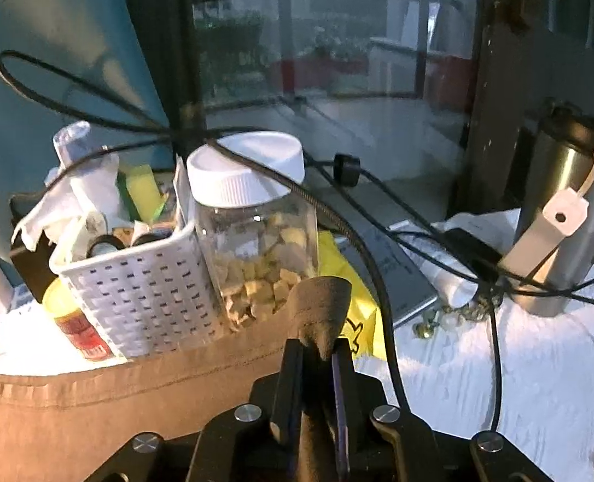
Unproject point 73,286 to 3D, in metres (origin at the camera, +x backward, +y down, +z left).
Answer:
(-0.173, 0.026, 0.139)

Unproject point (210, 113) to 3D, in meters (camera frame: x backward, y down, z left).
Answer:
(-0.278, -0.113, 0.077)

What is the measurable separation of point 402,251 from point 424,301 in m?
0.051

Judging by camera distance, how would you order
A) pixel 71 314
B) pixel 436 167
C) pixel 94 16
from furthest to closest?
pixel 436 167 > pixel 71 314 > pixel 94 16

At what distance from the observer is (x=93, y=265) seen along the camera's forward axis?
0.167 metres

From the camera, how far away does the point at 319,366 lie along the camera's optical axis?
0.351 ft

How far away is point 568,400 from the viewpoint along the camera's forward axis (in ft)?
0.549

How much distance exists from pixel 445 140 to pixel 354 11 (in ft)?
0.613

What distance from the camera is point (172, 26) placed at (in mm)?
208

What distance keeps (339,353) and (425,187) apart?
339 millimetres

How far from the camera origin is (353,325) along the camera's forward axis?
211 millimetres

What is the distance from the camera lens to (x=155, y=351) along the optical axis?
0.219 metres

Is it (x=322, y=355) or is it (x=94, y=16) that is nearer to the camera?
(x=322, y=355)

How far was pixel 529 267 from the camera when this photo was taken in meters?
0.212

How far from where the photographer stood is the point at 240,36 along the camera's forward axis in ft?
0.799

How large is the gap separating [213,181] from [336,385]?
0.117 meters

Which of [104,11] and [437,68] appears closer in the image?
[104,11]

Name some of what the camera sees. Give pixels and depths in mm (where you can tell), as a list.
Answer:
- white basket (141,284): 184 mm
- clear jar (256,230)
